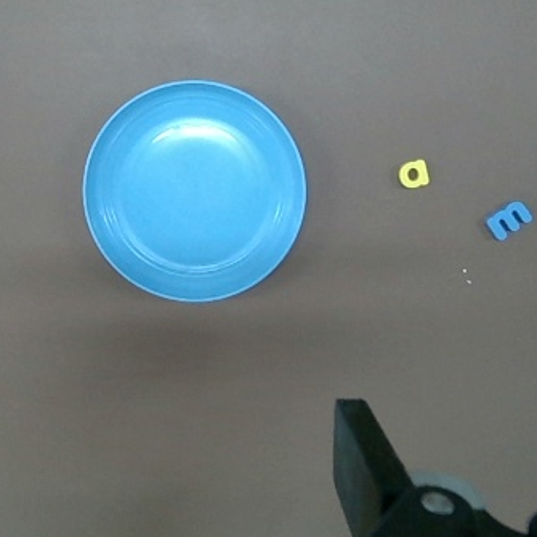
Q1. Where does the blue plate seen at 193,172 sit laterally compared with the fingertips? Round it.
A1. 1 centimetre right.

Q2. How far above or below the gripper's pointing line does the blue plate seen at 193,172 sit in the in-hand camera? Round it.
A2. 3 centimetres up.

